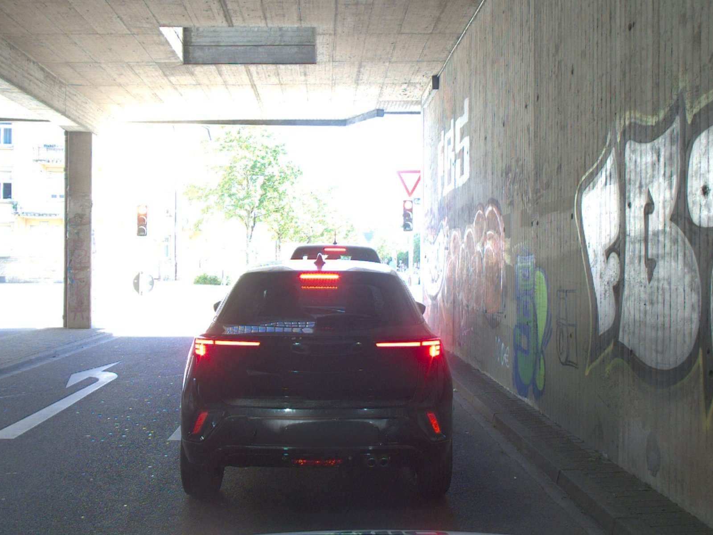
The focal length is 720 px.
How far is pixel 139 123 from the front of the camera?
57.1 ft

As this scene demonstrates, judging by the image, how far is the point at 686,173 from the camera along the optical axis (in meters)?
4.46

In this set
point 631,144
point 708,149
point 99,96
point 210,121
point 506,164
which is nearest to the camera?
point 708,149

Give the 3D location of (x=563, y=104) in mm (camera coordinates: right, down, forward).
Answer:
(1917, -1440, 6653)

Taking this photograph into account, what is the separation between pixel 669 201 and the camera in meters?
4.65

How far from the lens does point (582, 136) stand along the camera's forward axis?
20.3 feet

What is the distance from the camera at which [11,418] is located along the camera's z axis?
7.02 meters

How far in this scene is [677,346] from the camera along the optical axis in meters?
4.54

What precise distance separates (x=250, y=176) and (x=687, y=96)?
5100 centimetres

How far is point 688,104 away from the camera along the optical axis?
4396 mm

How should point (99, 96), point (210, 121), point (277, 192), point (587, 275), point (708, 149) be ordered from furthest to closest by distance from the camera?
point (277, 192)
point (210, 121)
point (99, 96)
point (587, 275)
point (708, 149)

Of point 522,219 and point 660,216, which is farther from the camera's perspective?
point 522,219

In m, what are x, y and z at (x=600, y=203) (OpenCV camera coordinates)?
(1.93, -0.48, 5.70)

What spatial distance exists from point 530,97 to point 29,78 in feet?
28.2

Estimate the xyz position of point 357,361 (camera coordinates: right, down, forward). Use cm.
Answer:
(0, 53, 427)

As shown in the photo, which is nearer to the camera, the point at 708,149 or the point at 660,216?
the point at 708,149

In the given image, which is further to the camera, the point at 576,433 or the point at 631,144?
the point at 576,433

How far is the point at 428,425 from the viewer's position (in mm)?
4457

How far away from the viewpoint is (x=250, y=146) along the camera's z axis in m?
54.0

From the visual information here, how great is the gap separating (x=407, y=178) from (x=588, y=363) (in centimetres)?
1403

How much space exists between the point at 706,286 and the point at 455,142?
8.12 meters

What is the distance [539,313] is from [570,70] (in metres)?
2.32

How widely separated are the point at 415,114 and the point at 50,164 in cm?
3615
